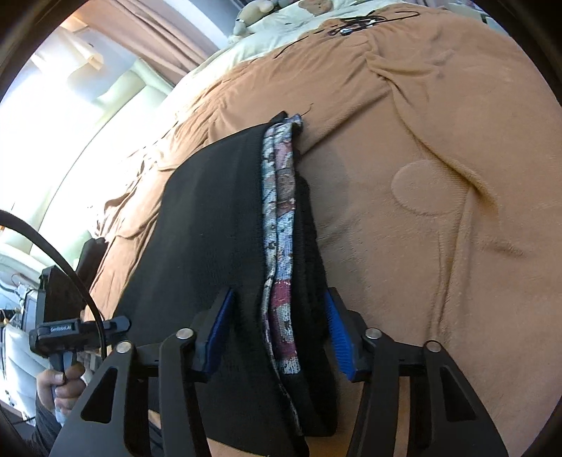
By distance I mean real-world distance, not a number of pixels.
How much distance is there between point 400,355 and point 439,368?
0.64 inches

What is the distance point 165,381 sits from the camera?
0.050 metres

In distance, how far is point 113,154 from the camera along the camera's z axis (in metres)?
0.948

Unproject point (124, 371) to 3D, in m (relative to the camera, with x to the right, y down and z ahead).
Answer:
(-0.053, 0.045, 0.051)

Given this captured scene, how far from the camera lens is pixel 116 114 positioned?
3.107ft

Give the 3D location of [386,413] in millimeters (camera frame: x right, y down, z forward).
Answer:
(28, 46, 39)

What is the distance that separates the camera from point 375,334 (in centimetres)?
7.2

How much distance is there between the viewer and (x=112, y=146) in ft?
3.100

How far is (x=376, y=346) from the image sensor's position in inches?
2.58

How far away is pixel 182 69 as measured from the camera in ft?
3.247

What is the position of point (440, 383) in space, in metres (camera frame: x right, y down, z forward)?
(0.051, 0.045, 0.044)

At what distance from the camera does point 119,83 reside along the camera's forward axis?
0.941 meters

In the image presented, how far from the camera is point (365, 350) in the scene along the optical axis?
6.7 cm
